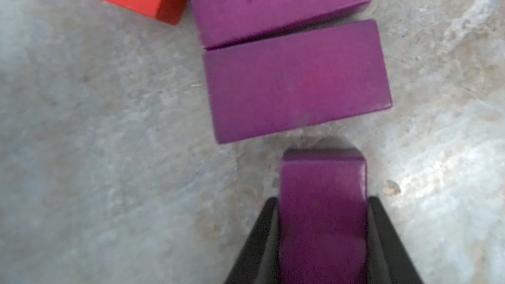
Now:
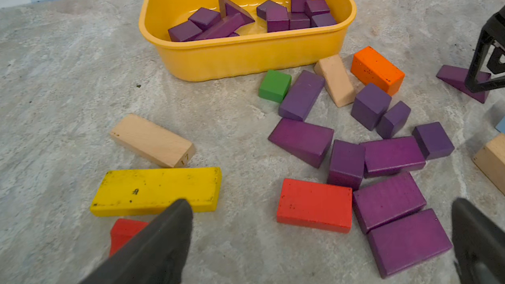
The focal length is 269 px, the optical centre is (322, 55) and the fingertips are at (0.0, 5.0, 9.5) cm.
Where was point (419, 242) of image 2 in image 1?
[312, 90]
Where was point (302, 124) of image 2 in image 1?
out of view
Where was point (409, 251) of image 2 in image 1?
[282, 105]
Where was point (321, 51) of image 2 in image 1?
out of view
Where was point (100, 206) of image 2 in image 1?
out of view
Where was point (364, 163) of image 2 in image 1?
out of view
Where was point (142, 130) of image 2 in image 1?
out of view
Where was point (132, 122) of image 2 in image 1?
out of view
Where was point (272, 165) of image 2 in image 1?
out of view
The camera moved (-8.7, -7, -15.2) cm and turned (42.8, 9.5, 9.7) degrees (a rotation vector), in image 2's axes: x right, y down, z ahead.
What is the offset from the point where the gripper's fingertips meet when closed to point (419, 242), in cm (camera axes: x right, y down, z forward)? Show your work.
Match in image 1: (312, 90)
Lens distortion: small
With the camera's turn undone = (312, 90) rotated by (-42.8, -9.5, -9.7) degrees = (280, 390)
Disparity in y = 390 − 242 = 148 px
Pixels from centre = 390 − 55 = 335 px
Depth = (focal length × move down − pixels from centre × move ahead) ÷ disparity = (269 × (-7) − 335 × (-15.2)) ÷ 148 = (-1883 − (-5092)) ÷ 148 = 3209 ÷ 148 = 21.7 cm
Right of the camera ≈ 7.8 cm
Down from the camera ≈ 14.2 cm
From the fingertips = (right, down, depth) − fingertips = (7.8, 14.2, 21.7) − (0.0, 5.0, 9.5) = (7.8, 9.2, 12.2) cm
Is that point where the fingertips would close? no
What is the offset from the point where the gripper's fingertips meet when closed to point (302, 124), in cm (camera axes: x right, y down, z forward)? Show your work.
Match in image 1: out of view, so can't triangulate
Estimated depth ≈ 27.1 cm
Right of the camera ≈ -2.0 cm
Down from the camera ≈ 6.6 cm
From the fingertips = (right, down, depth) − fingertips = (-2.0, 6.6, 27.1) − (0.0, 5.0, 9.5) = (-2.0, 1.6, 17.6) cm
Is that point where the fingertips would close? no
